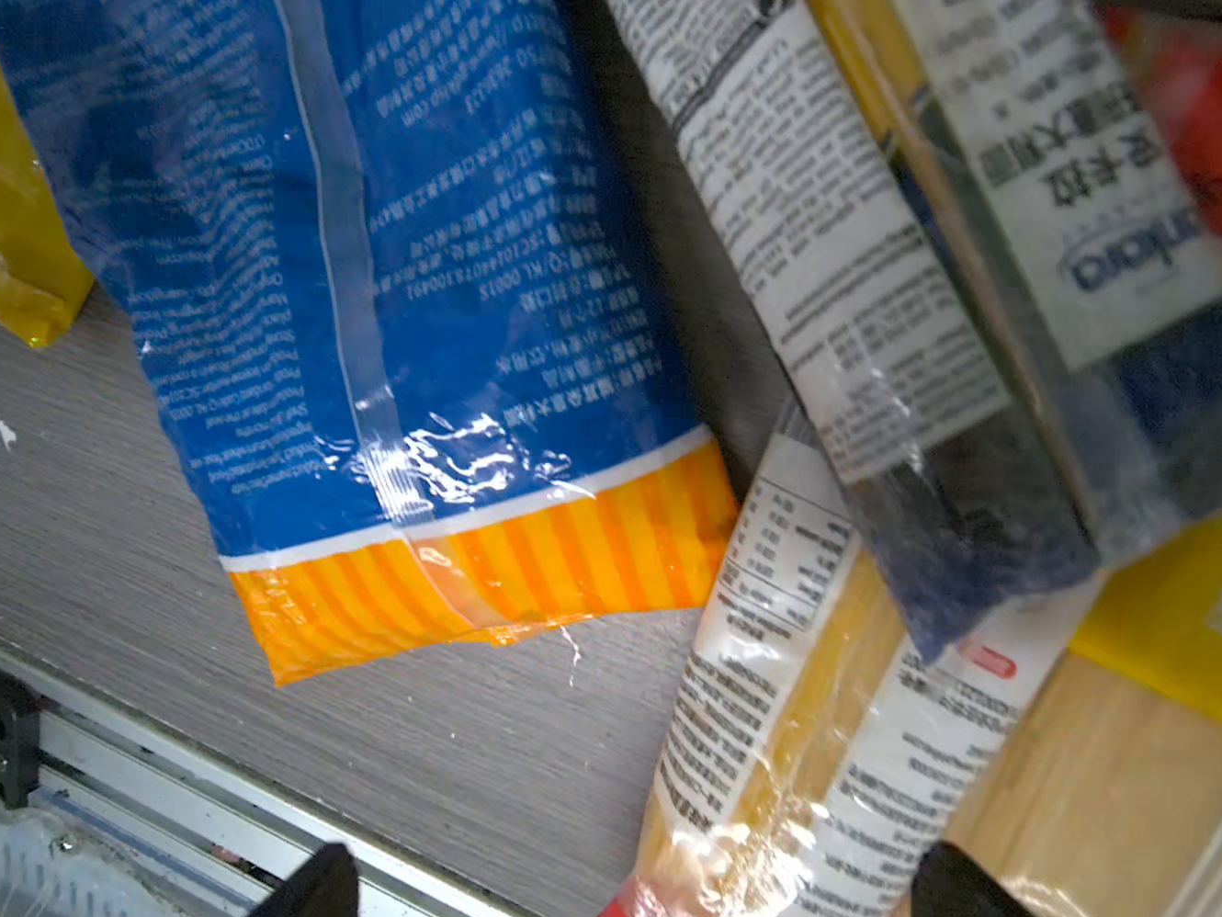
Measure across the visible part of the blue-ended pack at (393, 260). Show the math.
Actual size ≈ 14.4 cm
Opposite edges: (139, 354), (622, 177)
Size in the image = √((622 − 139)² + (354 − 177)²) = 514 px
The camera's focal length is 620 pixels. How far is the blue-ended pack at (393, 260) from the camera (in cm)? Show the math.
Depth = focal length × actual size / size in the image = 620 × 14.4 / 514 = 17.4 cm
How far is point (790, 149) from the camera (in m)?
0.123
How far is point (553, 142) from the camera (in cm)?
13.7
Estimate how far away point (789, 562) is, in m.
0.161
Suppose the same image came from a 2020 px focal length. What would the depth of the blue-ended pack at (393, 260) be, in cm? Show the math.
Depth = focal length × actual size / size in the image = 2020 × 14.4 / 514 = 56.6 cm
